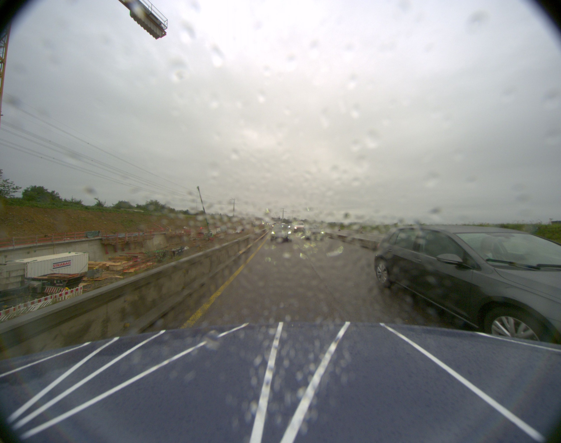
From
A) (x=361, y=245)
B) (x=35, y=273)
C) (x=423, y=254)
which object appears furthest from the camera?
(x=35, y=273)

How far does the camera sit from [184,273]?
4084 mm

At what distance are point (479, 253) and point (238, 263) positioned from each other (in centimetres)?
724

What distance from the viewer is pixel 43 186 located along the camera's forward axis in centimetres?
5774

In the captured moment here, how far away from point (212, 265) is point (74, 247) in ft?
132

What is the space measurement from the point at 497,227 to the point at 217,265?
92.2 ft

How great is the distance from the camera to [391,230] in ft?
120

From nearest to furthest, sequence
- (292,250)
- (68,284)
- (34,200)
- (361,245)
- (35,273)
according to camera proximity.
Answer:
(292,250)
(361,245)
(68,284)
(35,273)
(34,200)

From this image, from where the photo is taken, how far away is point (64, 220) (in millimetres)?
36688

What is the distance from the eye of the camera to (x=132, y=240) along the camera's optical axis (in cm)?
4035

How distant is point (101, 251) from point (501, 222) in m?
59.4

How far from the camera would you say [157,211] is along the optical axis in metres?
78.4

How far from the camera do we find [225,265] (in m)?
6.91

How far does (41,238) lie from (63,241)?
3217 millimetres

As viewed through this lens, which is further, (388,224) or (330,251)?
(388,224)

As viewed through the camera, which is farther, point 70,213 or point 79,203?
point 79,203

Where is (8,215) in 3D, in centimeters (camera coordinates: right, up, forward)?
(-4198, 132, 3030)

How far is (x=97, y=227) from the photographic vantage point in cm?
4066

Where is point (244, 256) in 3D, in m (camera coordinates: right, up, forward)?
(-1.89, -1.65, 9.98)

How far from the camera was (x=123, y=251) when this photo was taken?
40.6 metres

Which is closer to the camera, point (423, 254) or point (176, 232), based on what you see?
point (423, 254)

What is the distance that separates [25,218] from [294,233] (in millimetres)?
43293

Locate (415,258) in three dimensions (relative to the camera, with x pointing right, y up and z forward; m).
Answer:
(2.68, -0.70, 3.94)
